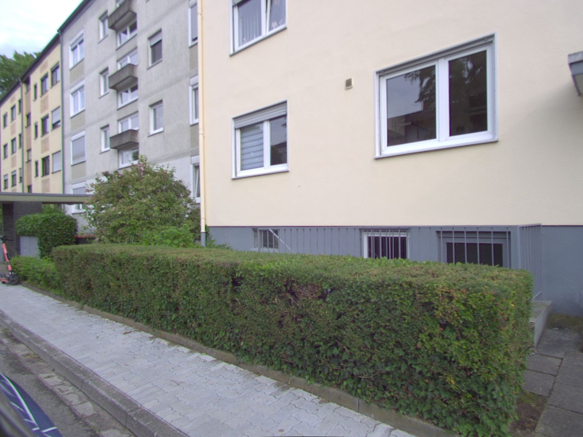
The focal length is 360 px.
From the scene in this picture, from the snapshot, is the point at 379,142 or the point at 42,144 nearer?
the point at 379,142

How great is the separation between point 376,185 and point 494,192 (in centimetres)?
173

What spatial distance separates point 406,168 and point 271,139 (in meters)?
3.28

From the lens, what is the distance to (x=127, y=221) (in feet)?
28.8

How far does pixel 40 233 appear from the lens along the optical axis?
10.9 metres

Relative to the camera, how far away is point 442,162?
5.05 metres

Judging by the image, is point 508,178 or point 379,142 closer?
point 508,178

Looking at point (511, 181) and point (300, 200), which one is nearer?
point (511, 181)

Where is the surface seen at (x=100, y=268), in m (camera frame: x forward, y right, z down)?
(5.46, -2.79, 0.71)

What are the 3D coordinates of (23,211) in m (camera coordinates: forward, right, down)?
(13.11, -9.31, -0.26)

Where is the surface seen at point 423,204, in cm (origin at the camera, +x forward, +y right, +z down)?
(523, 194, -19)

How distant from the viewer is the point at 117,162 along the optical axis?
17599mm

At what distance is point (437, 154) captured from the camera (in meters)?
5.09

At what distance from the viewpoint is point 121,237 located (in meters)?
8.82

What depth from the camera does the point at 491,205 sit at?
15.1 ft

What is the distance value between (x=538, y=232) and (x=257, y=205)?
5.16 metres

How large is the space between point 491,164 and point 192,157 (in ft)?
34.6

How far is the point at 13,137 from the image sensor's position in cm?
3234

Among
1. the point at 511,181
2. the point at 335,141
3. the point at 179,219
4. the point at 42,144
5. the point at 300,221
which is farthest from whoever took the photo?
the point at 42,144

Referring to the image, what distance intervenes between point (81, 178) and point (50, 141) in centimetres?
647

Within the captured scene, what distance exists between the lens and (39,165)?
2664cm

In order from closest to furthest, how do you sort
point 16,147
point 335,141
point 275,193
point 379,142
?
1. point 379,142
2. point 335,141
3. point 275,193
4. point 16,147

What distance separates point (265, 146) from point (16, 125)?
33.2 meters
